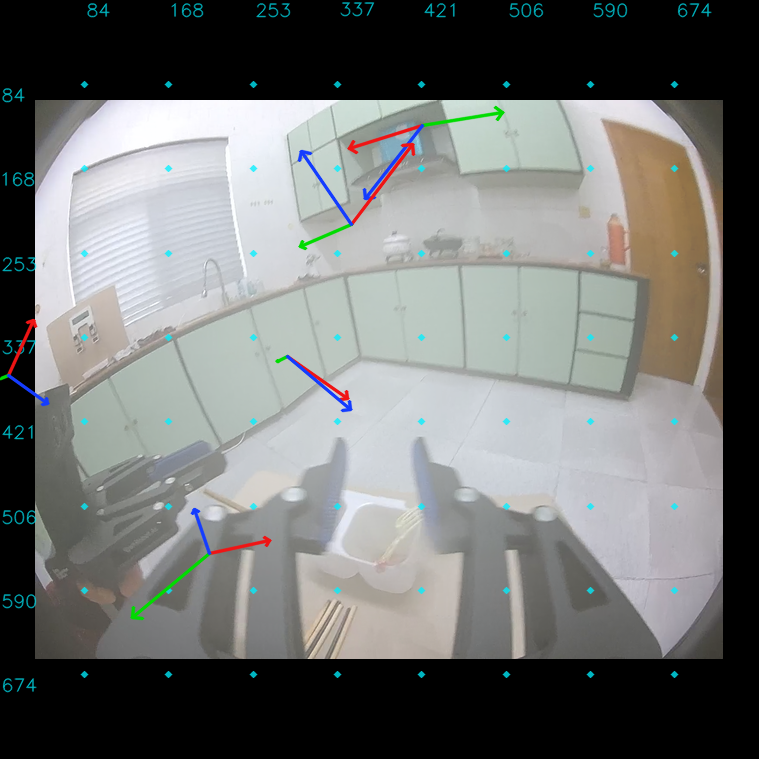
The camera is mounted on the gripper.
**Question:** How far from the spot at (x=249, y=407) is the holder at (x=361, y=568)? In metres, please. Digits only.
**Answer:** 1.48

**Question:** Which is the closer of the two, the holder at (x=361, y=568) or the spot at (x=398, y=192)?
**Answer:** holder at (x=361, y=568)

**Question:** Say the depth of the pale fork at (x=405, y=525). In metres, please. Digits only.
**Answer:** 0.24

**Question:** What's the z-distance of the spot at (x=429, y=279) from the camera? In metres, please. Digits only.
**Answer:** 1.61

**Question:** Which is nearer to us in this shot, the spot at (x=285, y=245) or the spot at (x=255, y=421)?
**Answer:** spot at (x=255, y=421)

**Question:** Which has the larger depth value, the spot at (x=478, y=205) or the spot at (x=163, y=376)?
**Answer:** spot at (x=478, y=205)

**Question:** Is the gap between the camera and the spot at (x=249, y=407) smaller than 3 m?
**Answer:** Yes.

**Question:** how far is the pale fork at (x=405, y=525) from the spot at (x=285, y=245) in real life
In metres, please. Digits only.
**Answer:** 2.41

